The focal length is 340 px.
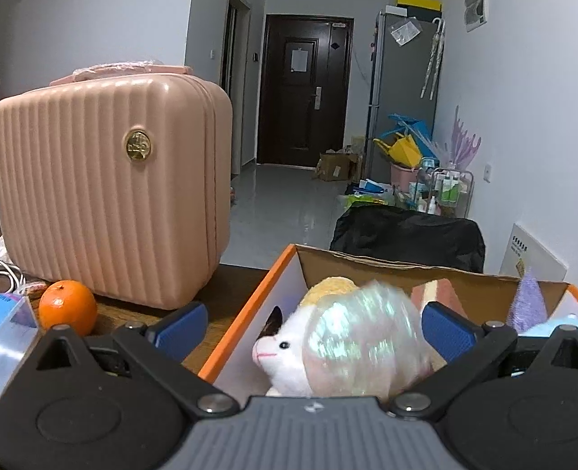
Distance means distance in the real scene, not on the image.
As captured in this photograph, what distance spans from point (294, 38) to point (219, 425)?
4.739 meters

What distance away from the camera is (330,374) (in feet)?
0.611

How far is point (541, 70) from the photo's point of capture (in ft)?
3.050

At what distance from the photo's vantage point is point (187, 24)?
2096mm

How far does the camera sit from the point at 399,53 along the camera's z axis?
7.765 feet

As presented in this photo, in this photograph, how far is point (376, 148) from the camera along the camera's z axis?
2681 mm

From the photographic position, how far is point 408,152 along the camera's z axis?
2.278 meters

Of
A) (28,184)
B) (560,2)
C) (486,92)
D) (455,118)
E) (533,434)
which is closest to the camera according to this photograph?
(533,434)

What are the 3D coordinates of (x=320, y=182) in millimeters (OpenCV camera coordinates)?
(372, -625, 3966)

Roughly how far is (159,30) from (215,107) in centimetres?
249.5

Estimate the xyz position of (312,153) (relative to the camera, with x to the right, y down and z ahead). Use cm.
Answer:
(32.4, -112.2, 457.8)

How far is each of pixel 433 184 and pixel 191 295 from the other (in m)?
1.671

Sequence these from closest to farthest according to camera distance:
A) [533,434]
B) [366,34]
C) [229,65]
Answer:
1. [533,434]
2. [229,65]
3. [366,34]

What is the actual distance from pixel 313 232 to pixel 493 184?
4.845 ft

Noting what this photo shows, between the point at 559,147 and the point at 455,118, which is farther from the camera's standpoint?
the point at 455,118

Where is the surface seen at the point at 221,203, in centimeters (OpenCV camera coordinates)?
(-7.6, -3.5, 37.5)

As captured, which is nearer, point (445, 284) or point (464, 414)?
point (464, 414)

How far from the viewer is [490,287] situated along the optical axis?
0.310m

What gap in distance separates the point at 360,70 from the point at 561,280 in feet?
13.041

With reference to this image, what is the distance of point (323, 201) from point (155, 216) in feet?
10.246

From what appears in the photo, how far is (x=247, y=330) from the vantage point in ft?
0.767

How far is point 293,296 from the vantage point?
0.328 metres

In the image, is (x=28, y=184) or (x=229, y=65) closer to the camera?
(x=28, y=184)
